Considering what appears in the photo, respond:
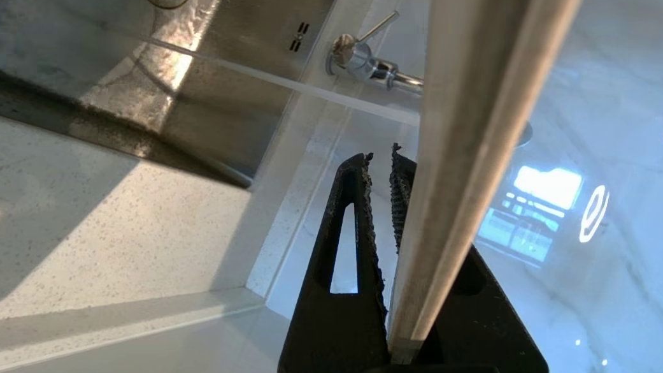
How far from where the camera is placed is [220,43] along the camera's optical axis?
0.623 metres

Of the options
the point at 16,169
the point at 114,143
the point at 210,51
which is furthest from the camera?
the point at 210,51

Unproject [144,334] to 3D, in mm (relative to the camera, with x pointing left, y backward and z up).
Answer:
(183, -408, -144)

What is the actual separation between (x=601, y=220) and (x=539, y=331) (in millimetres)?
174

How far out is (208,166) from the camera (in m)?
0.563

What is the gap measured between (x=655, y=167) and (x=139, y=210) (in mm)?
645

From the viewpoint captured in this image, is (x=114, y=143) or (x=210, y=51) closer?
(x=114, y=143)

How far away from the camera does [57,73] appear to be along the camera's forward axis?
1.566 feet

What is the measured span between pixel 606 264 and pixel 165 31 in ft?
2.231

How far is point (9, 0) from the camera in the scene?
418 millimetres

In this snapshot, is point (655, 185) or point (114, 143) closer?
point (114, 143)

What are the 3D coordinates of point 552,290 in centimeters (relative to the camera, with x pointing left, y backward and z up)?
(-29.8, -54.6, -14.0)

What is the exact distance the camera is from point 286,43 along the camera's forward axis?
597 mm

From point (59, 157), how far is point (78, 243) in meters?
0.080

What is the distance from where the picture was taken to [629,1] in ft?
2.030

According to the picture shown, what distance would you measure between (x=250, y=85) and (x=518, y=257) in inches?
17.78

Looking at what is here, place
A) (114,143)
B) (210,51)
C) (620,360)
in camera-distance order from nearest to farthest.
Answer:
(114,143)
(620,360)
(210,51)

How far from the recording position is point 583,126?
59.0 centimetres

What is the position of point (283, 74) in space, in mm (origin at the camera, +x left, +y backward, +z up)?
(69, -592, 161)

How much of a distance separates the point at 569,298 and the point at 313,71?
473 millimetres

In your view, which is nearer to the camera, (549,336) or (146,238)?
(146,238)

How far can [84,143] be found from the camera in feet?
1.047

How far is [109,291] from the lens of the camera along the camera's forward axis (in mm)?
393
